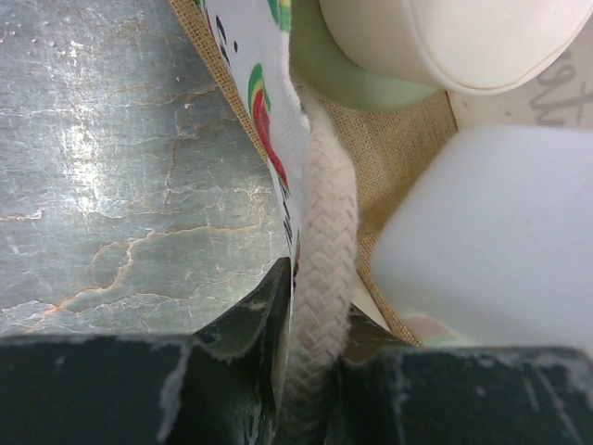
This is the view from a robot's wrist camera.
Input: How do the surface at <395, 188> and the surface at <61, 212> compare, which is closer to the camera?
Output: The surface at <61, 212>
Input: How do the surface at <367, 169> and the surface at <35, 100> compare, which is closer to the camera?
Output: The surface at <35, 100>
Input: Could you tell me how far apart the surface at <122, 175> and the surface at <61, 212> really are?
Output: 4 cm
Input: How long would a straight line from the surface at <395, 188> to the surface at <214, 191> be?
Output: 13 cm
Input: In three-dimensional space, how far apart are the surface at <367, 169> and the surface at <35, 100>?
Output: 19 cm
Input: Checking: how far is the surface at <74, 243> from my camera right now?
Output: 21 cm
Input: Estimate how far from the lens the surface at <122, 175> is.
Output: 20 cm
Input: The surface at <214, 191> is how far from the camera?
Output: 23 cm
